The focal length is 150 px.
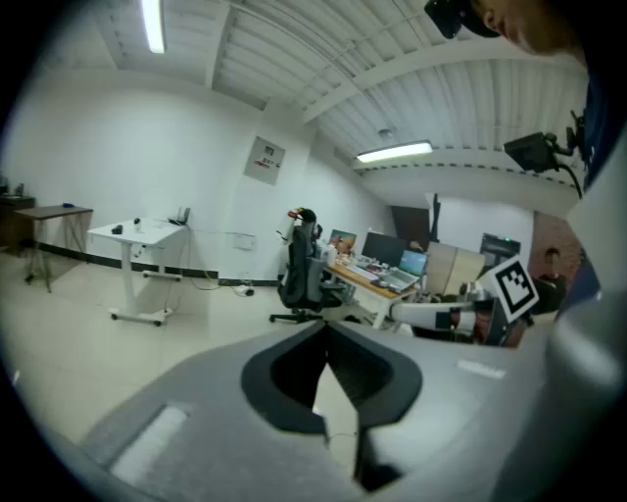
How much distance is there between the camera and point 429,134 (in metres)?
1.446

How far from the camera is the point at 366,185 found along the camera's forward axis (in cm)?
332.8

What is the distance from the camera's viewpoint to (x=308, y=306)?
1.199 metres

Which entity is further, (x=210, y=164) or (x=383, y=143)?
(x=383, y=143)

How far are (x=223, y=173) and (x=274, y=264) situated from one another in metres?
1.474

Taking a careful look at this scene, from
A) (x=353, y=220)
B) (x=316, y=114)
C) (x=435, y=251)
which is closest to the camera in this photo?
(x=316, y=114)

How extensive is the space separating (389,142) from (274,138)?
180.0cm

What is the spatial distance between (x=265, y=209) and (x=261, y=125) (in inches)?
45.32

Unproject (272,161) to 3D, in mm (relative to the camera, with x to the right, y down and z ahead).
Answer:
(-620, -1188, 1771)

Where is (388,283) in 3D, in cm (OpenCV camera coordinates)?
(69.8, 34.9, 137.8)

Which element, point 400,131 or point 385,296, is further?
point 400,131

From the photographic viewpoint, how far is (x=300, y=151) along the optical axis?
195.7 cm

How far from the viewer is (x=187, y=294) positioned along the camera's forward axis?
1.293m

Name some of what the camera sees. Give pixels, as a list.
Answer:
- white table (147, 232)

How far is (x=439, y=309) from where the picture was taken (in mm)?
134

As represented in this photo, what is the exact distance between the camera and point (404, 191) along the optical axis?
3.040 m

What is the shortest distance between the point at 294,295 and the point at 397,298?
89.0cm

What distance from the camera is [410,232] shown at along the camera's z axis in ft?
13.911
